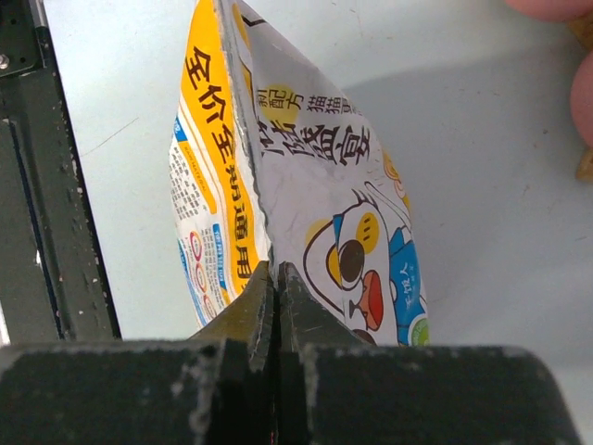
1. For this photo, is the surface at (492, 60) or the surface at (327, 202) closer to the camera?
In the depth comparison of the surface at (492, 60) and the surface at (327, 202), the closer one is the surface at (327, 202).
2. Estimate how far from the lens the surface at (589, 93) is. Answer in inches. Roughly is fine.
The picture puts the surface at (589, 93) at a depth of 13in.
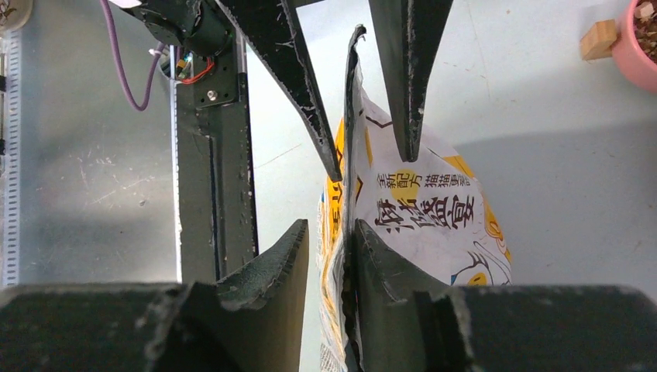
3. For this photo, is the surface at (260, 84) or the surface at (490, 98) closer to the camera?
In the depth comparison of the surface at (260, 84) and the surface at (490, 98), the closer one is the surface at (490, 98).
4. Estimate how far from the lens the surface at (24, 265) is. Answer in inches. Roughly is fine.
The picture puts the surface at (24, 265) at a depth of 23in.
